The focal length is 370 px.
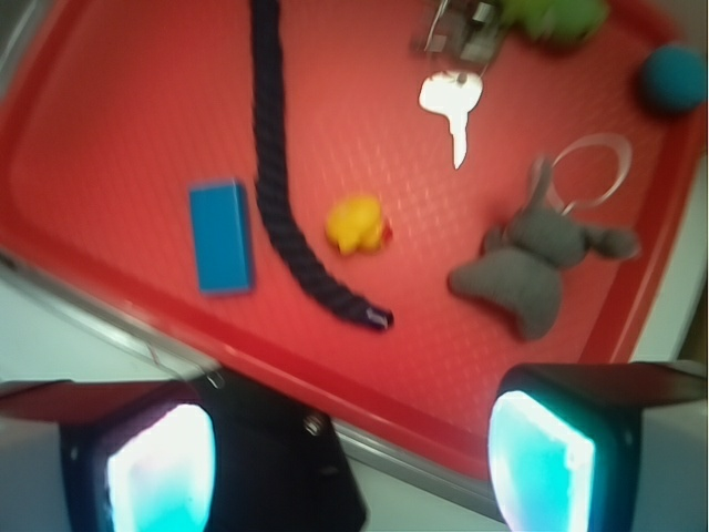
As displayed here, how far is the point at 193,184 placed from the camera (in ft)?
0.720

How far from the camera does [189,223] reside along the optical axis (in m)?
0.219

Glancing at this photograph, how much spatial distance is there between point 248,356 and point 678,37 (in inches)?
12.44

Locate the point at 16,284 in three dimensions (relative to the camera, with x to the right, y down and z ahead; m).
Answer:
(-0.217, 0.009, 0.230)

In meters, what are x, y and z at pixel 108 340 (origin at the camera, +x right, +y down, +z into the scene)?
(-0.145, 0.044, 0.224)

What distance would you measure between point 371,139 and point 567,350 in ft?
0.545

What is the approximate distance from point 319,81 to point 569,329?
0.674 ft

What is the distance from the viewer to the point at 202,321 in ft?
0.699

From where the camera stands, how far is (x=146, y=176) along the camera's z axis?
22.2 centimetres

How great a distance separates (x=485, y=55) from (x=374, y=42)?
6.6cm

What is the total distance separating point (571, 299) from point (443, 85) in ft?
0.471

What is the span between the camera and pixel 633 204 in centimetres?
20.1

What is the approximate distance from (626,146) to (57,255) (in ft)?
1.173

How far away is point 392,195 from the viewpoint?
21.0cm

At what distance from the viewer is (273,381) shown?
199 mm

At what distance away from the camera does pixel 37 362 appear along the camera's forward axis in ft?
0.752

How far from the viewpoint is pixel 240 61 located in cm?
21.9

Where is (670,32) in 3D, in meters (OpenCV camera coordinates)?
(0.200, -0.143, 0.185)
